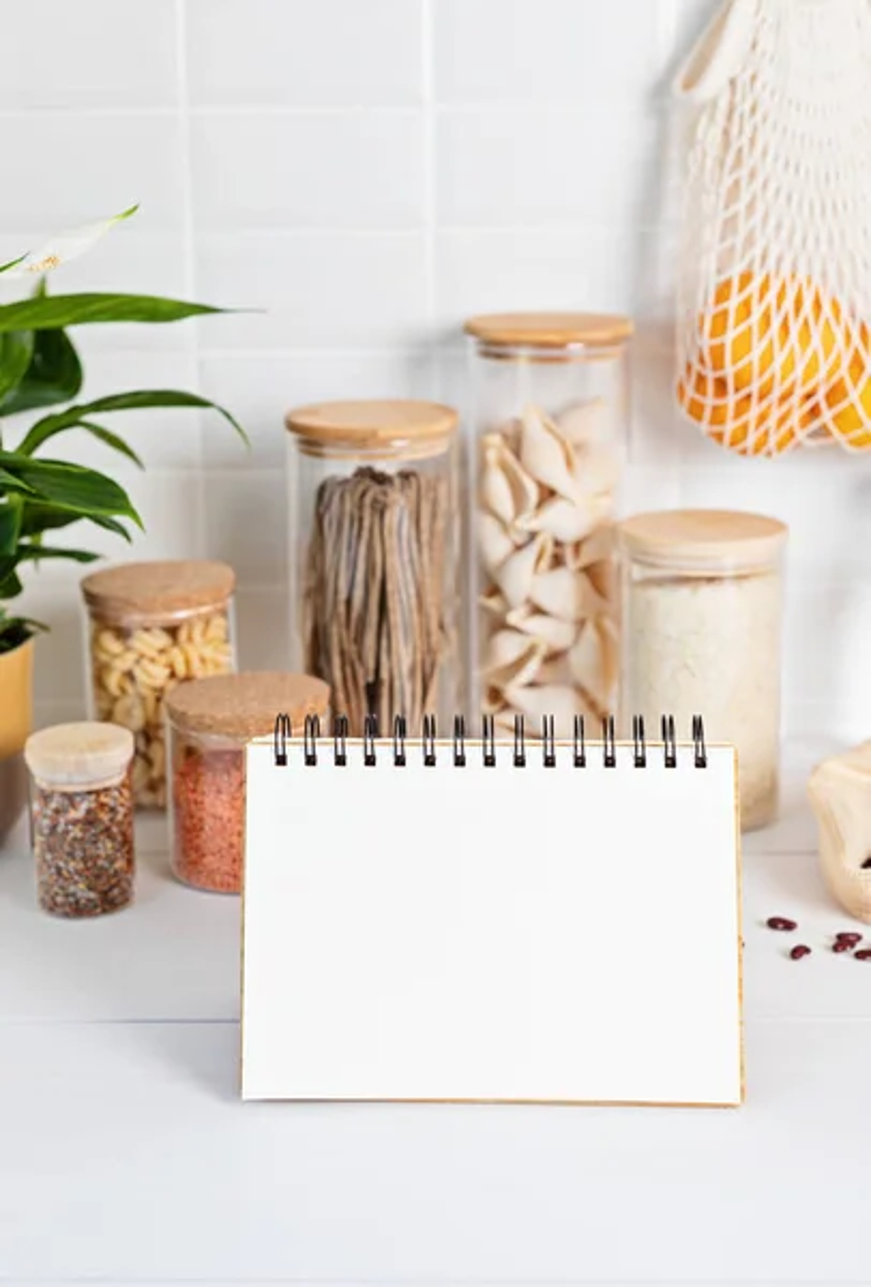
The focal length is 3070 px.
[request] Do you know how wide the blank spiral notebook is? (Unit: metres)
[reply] 0.23
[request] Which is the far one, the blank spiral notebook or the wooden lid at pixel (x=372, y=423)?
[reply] wooden lid
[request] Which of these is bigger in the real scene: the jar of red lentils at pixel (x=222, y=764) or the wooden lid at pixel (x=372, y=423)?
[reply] jar of red lentils
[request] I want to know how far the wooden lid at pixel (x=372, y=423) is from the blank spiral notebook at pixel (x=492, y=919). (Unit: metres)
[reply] 0.38
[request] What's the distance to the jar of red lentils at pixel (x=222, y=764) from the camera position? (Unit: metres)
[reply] 1.60
